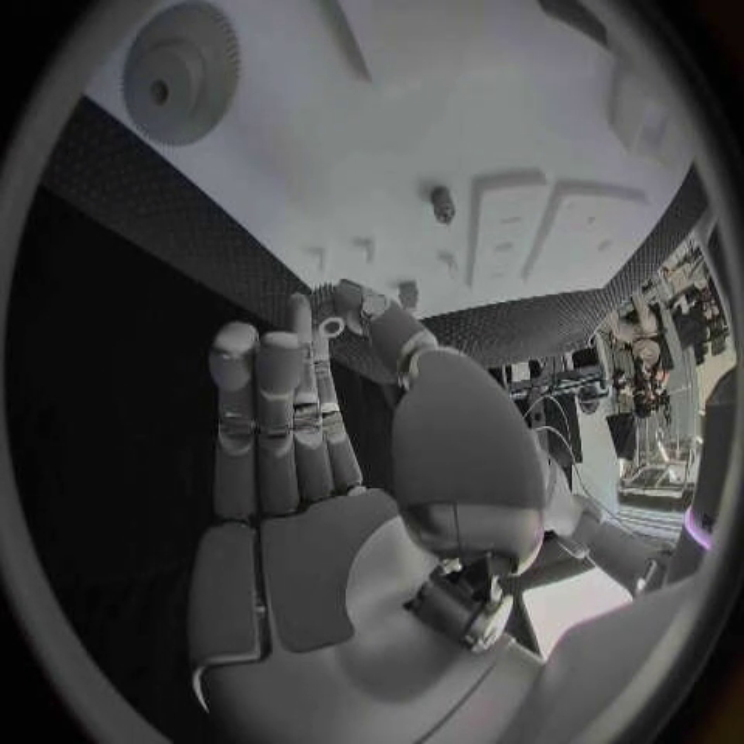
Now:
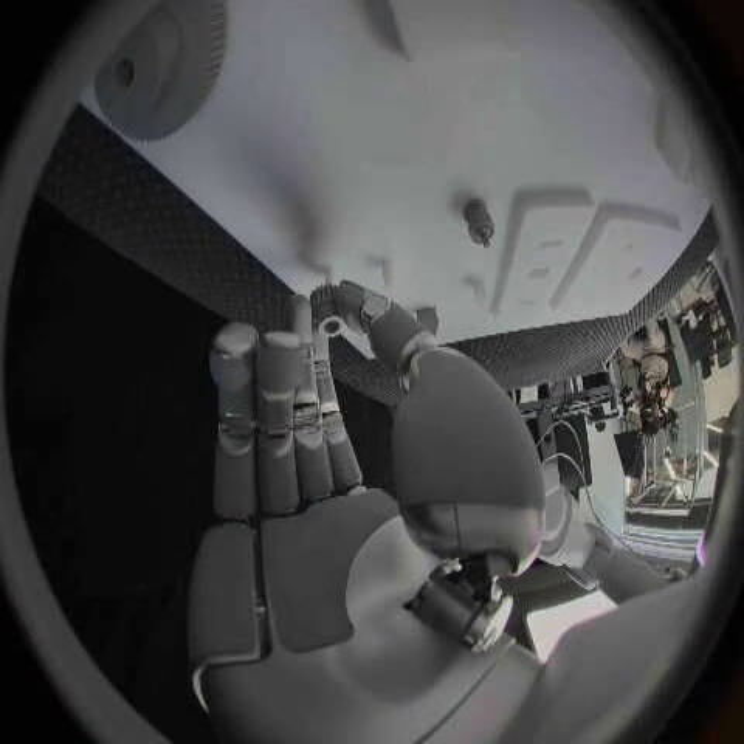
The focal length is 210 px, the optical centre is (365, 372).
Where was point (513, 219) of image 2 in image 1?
[474, 201]
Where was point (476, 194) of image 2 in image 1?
[440, 182]
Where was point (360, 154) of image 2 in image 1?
[343, 158]
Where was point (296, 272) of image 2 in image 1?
[294, 254]
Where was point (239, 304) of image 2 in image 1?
[242, 286]
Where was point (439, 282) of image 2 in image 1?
[416, 259]
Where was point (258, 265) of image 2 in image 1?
[260, 250]
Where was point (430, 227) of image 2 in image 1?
[403, 211]
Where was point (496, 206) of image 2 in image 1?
[458, 191]
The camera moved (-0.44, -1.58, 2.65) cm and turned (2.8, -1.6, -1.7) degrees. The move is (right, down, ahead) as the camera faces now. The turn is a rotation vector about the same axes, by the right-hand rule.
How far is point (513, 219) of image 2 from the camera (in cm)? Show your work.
In image 1: (474, 201)
Lens distortion: too large to triangulate
Depth ≈ 9.0 cm
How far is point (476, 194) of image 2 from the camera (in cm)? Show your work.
In image 1: (440, 182)
Lens distortion: too large to triangulate
Depth ≈ 8.5 cm
